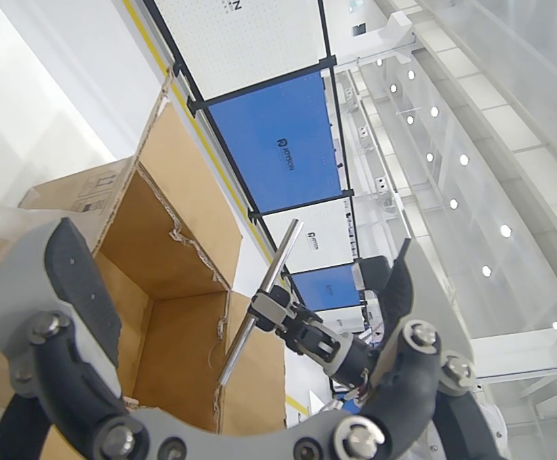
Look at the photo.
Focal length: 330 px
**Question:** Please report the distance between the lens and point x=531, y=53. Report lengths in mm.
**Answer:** roughly 4724 millimetres

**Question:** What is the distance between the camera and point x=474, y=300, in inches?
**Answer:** roughly 241.4 inches

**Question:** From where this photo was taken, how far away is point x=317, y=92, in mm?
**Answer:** roughly 2589 millimetres

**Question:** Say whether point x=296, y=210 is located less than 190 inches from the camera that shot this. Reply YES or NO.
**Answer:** YES

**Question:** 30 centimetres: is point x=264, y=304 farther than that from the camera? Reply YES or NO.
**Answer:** YES

